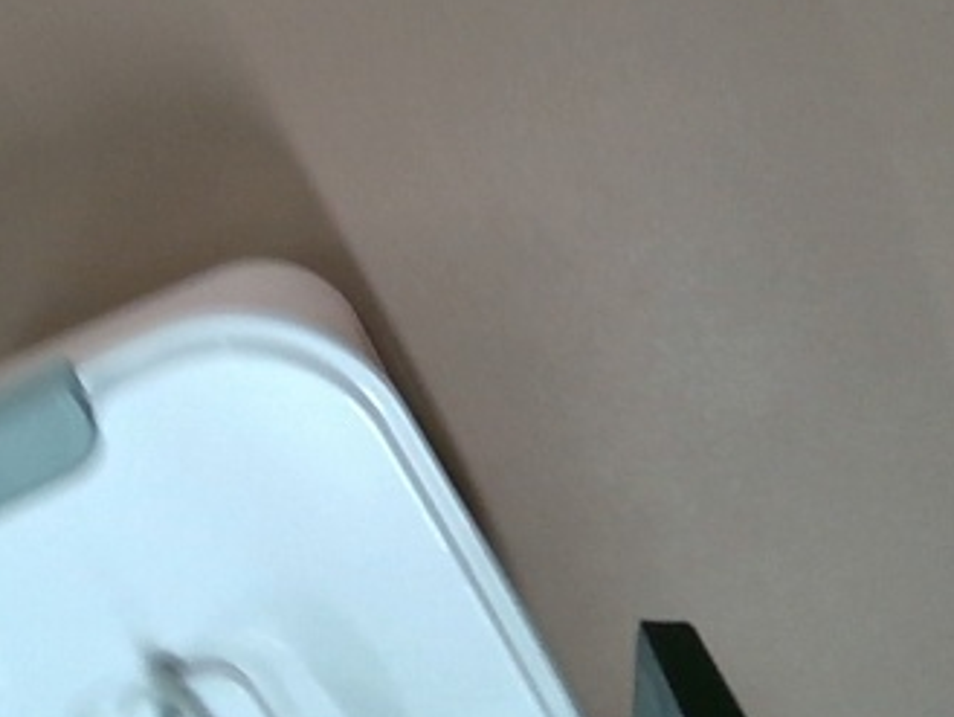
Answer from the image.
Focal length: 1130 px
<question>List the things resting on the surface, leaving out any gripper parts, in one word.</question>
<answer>Container</answer>
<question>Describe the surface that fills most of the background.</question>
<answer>A plain brownish-grey surface</answer>
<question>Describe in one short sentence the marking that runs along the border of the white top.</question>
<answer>A raised rim with a thin groove follows its edge.</answer>
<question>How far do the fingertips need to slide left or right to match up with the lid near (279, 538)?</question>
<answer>Left: 21 mm.</answer>
